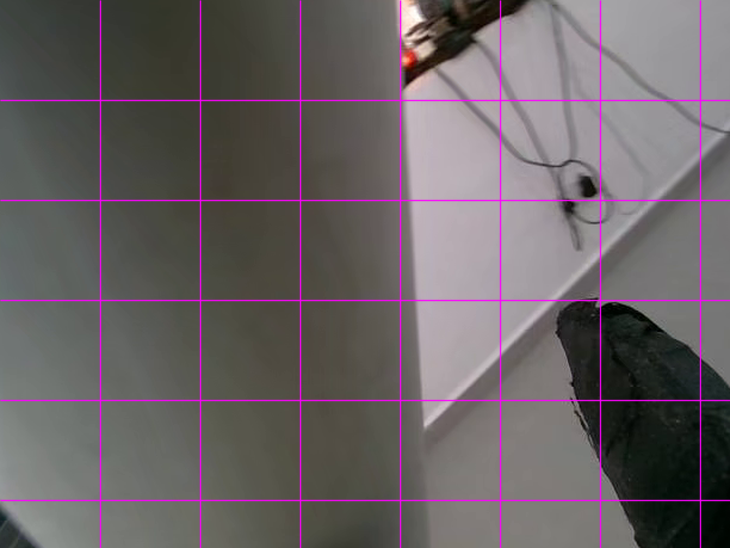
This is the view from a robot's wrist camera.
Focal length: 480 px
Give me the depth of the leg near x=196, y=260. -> Around 5.9 cm.
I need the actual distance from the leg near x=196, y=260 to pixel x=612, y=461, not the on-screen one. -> Around 7.0 cm, point to point.
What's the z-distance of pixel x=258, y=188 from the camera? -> Estimated at 5.9 cm.
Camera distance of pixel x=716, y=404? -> Estimated at 6.6 cm.
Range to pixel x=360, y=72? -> Depth: 6.6 cm.
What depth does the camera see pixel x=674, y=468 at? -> Around 6.7 cm.
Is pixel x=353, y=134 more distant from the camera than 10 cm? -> No
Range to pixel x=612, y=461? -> The depth is 7.7 cm.
